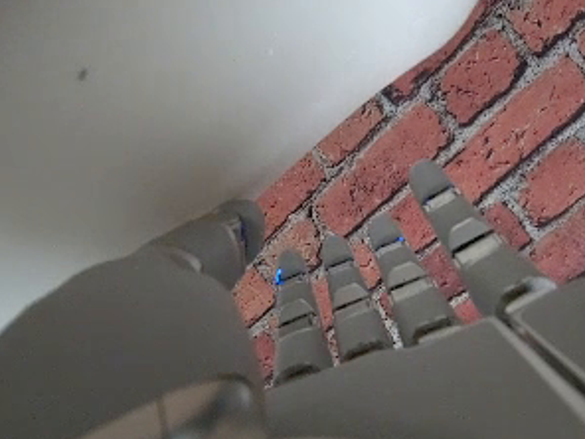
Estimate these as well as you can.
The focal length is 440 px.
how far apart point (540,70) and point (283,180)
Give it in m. The distance of point (540,70) from point (283,180) is about 0.307 m.
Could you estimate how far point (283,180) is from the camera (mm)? In camera coordinates, point (283,180) has a depth of 568 mm.
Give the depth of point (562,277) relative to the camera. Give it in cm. In this image, the depth of point (562,277) is roughly 49.3 cm.
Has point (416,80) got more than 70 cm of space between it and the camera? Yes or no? no
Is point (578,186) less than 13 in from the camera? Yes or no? no
